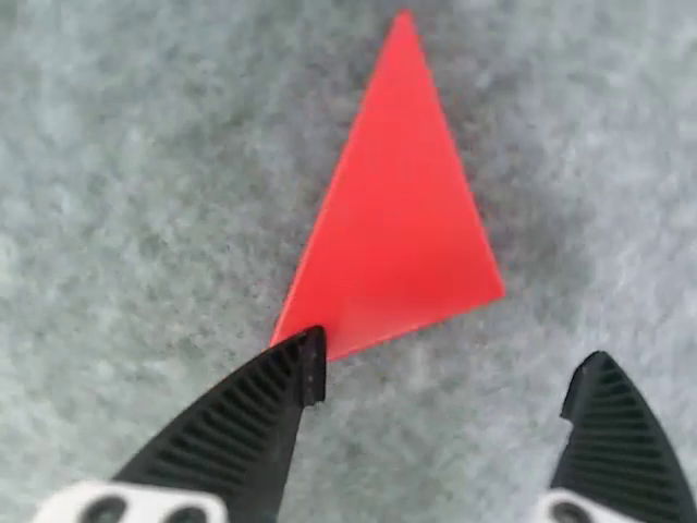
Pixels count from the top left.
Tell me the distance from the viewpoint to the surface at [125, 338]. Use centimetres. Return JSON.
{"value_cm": 13.4}
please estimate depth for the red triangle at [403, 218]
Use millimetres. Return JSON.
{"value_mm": 113}
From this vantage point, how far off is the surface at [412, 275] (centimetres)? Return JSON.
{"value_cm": 11.7}
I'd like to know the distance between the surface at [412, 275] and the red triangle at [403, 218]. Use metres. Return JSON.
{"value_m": 0.014}
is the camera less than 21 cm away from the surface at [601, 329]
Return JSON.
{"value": true}
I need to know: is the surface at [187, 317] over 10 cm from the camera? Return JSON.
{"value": true}
